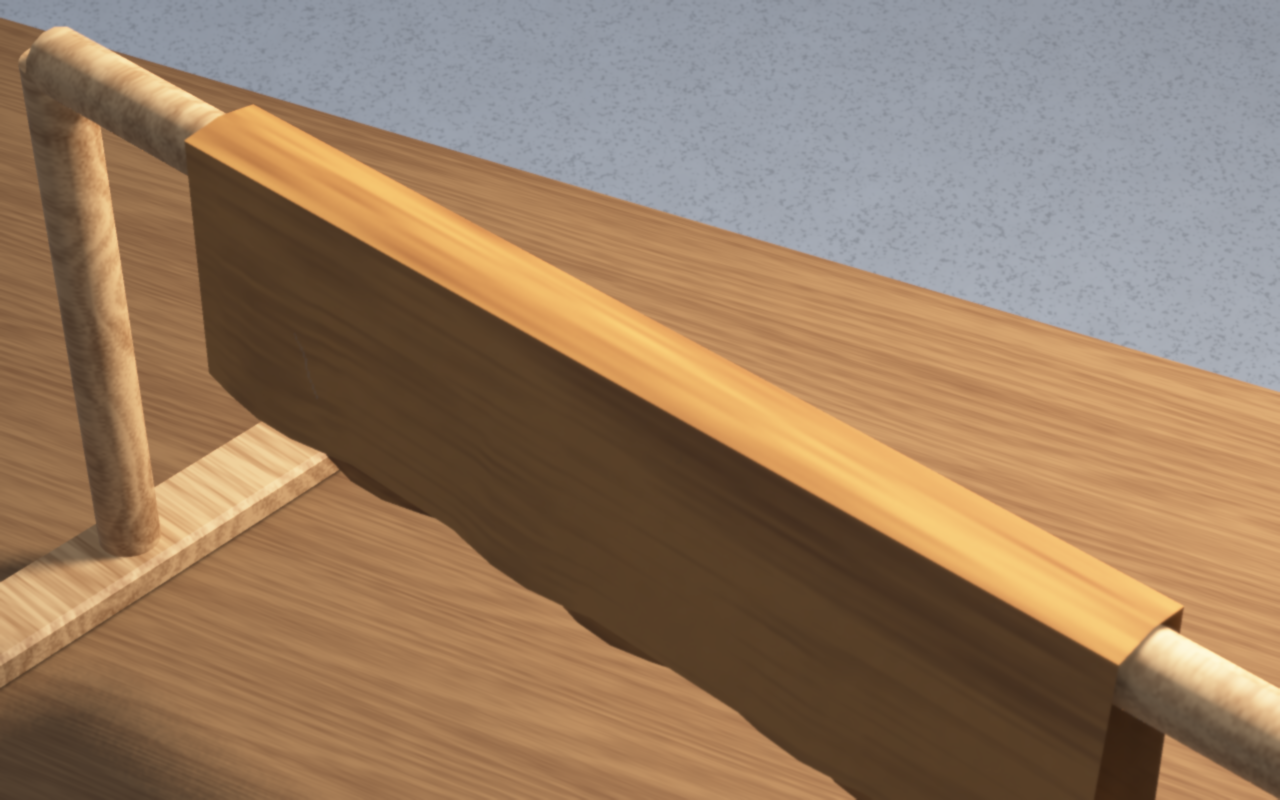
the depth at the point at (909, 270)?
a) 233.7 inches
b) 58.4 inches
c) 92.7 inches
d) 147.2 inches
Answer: c
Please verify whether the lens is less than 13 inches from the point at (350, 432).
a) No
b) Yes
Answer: a
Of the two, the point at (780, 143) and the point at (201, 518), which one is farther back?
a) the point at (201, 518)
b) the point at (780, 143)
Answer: b
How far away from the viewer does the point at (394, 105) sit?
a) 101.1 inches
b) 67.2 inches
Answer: a
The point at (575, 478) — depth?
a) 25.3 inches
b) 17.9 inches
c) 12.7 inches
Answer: a
